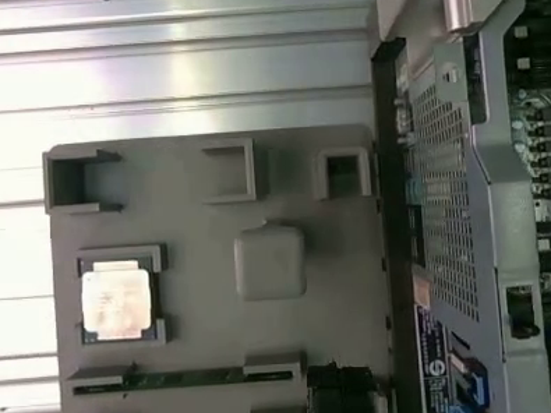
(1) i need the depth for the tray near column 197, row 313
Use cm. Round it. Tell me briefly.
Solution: Its depth is about 37 centimeters.
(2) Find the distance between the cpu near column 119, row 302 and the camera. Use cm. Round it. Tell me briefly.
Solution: Close to 36 centimeters.
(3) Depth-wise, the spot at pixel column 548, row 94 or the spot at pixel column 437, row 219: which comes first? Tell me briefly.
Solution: I'd say the spot at pixel column 437, row 219.
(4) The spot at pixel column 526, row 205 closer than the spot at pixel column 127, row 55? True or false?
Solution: true
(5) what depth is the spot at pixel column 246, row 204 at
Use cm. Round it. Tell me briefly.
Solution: I'd estimate 37 centimeters.
